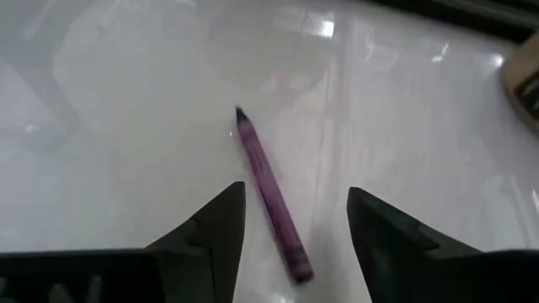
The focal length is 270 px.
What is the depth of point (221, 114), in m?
0.16
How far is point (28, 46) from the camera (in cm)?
16.0
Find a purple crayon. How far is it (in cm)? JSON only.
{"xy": [295, 253], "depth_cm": 11.7}
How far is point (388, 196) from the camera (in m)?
0.14
